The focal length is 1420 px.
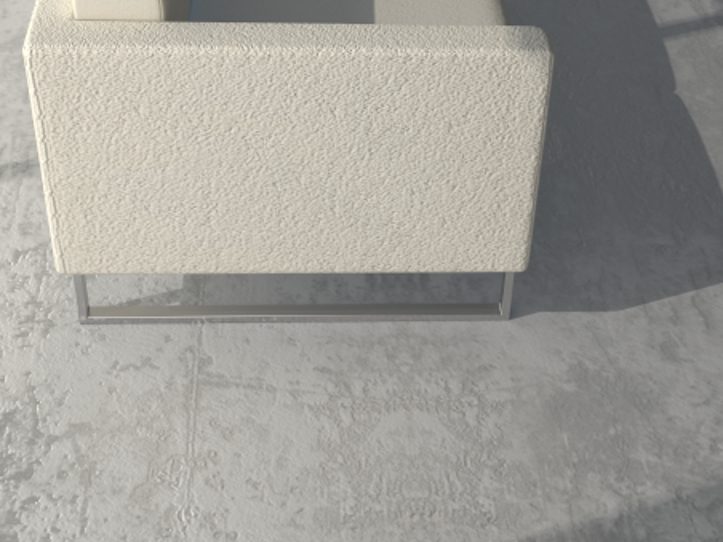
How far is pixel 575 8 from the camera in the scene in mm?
3508

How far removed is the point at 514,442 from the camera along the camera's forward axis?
2342 millimetres

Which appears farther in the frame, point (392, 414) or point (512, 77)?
point (392, 414)

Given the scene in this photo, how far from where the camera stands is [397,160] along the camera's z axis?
229 cm

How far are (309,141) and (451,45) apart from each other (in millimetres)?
274

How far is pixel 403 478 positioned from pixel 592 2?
1.69 meters

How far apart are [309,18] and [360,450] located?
84 centimetres

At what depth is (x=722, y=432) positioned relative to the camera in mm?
2368

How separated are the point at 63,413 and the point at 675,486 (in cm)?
102

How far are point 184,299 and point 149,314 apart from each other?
0.08 m

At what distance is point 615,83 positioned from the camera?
324 centimetres

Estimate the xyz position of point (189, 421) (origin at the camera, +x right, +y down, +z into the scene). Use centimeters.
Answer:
(-28, 25, 237)

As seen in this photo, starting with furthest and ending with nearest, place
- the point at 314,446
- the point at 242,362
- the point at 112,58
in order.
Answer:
the point at 242,362 > the point at 314,446 > the point at 112,58

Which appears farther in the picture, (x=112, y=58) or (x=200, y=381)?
(x=200, y=381)

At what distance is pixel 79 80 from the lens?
218 cm

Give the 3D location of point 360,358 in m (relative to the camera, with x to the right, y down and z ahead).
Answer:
(0.00, 0.15, 2.49)

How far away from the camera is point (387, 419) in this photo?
2.38 m

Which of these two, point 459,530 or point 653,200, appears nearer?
point 459,530

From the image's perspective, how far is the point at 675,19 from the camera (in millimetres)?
3478

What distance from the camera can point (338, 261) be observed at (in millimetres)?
2414

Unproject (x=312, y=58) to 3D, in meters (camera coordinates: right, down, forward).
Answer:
(-0.07, -0.32, 2.16)

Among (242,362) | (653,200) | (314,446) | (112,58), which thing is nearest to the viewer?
(112,58)

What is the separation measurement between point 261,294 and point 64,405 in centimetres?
43
